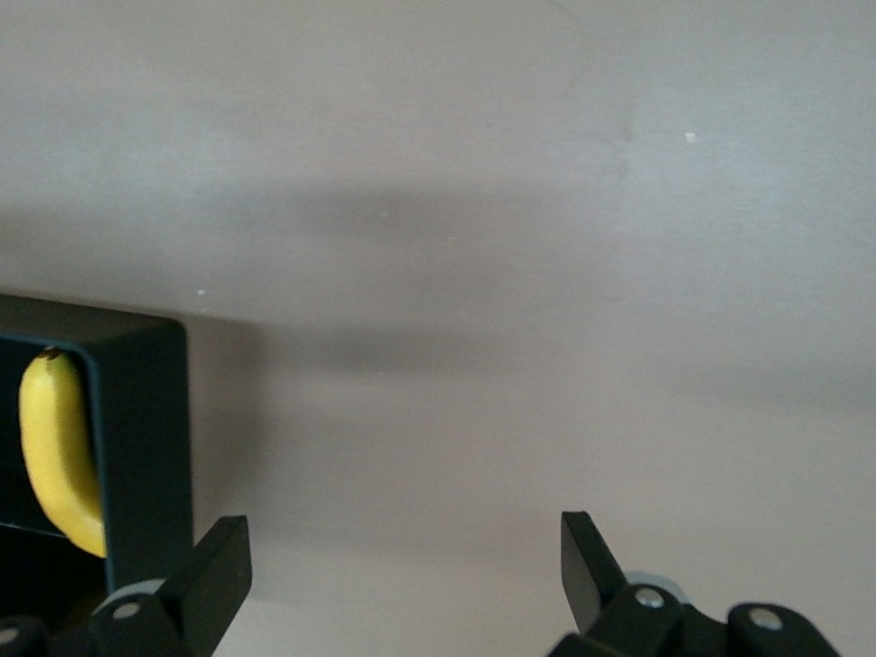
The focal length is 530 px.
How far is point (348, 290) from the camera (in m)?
0.37
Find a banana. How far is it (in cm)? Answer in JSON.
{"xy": [56, 451], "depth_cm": 40.2}
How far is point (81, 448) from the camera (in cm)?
41.8
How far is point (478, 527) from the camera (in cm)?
40.2
